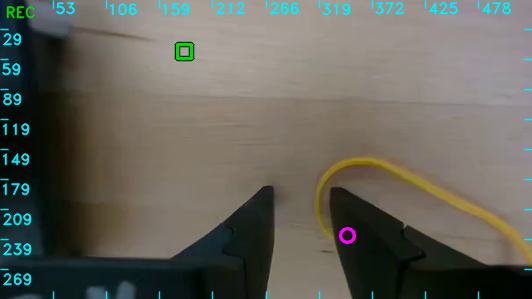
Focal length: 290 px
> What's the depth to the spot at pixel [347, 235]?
Around 0.086 m
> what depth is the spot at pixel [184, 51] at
Around 0.098 m
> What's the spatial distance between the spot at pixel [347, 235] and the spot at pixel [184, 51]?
Around 0.080 m
